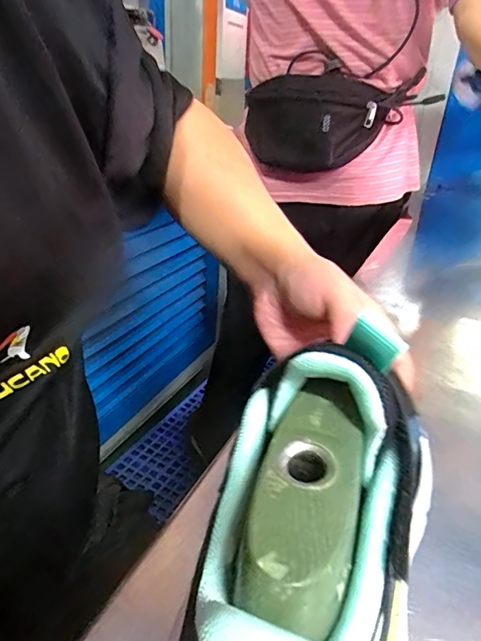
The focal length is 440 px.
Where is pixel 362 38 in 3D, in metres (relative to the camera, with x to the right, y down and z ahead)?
(0.195, -0.453, 0.713)

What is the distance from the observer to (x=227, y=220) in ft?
1.161

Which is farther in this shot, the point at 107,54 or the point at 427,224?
the point at 427,224

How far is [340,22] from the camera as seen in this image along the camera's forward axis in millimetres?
718

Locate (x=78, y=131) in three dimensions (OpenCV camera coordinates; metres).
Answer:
(-0.091, -0.106, 0.248)

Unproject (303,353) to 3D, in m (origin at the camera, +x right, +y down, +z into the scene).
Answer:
(0.019, 0.010, 0.135)

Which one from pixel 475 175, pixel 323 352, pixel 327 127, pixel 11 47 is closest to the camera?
pixel 323 352

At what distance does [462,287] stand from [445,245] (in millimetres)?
138

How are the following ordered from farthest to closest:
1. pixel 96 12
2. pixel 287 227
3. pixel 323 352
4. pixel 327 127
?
pixel 327 127 → pixel 287 227 → pixel 96 12 → pixel 323 352

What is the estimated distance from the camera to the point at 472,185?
44.23 inches

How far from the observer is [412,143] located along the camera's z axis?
879mm

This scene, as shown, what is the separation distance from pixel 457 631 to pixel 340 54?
0.810 m

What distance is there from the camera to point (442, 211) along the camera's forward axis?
3.965 feet

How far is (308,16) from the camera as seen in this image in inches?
29.37

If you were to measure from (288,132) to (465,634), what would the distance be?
2.594 feet

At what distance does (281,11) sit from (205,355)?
87.1 cm

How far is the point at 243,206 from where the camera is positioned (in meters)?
0.350

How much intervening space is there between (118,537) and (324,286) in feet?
0.870

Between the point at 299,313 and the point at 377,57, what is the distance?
0.622m

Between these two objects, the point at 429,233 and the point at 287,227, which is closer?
the point at 287,227

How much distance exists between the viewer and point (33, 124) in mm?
223

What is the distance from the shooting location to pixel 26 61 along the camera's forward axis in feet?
0.695

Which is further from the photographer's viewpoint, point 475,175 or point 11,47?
point 475,175
